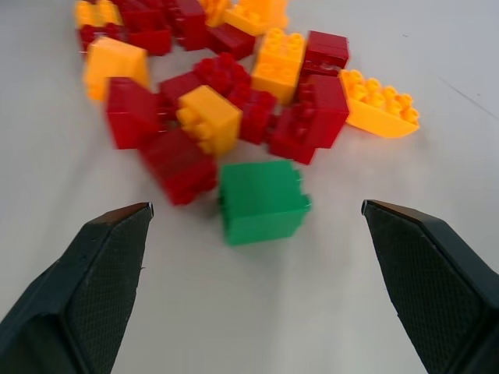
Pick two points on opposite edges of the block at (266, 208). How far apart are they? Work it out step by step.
Real size ≈ 4.1 cm
Edges: (260, 162), (270, 240)
Size in the image = √((270 − 260)² + (240 − 162)²) = 79 px
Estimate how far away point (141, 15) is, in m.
0.227
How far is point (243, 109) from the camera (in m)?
0.189
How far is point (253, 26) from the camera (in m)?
0.242
